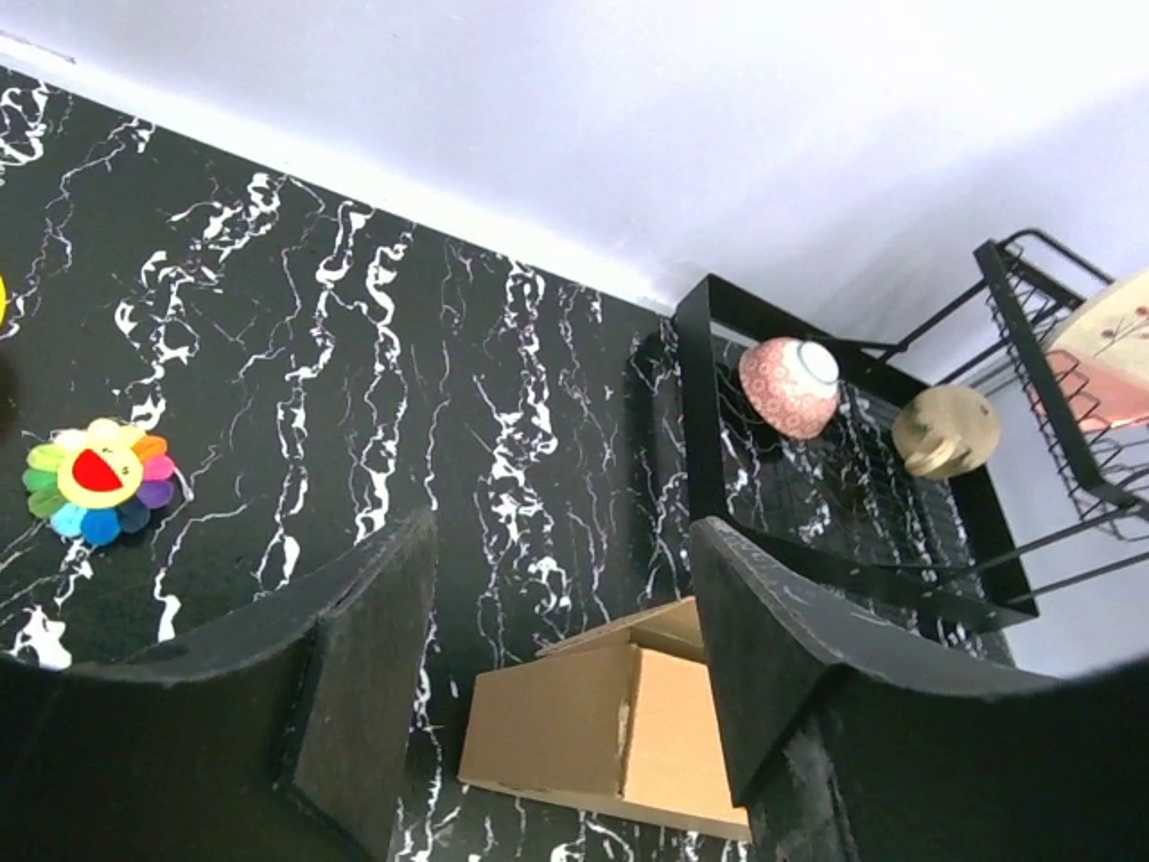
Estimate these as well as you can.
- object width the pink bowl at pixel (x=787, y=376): 9.5 cm
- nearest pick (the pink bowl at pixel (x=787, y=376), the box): the box
